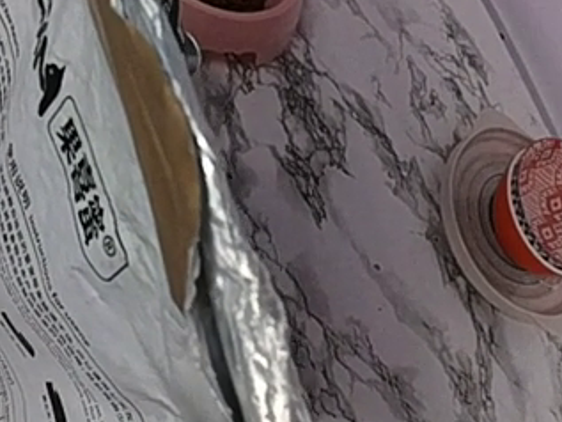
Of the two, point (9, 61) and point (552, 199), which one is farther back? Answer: Point (552, 199)
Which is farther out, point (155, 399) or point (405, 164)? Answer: Point (405, 164)
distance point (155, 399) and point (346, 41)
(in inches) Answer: 18.5 in
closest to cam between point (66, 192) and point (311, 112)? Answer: Point (66, 192)
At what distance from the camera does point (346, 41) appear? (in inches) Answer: 21.8 in
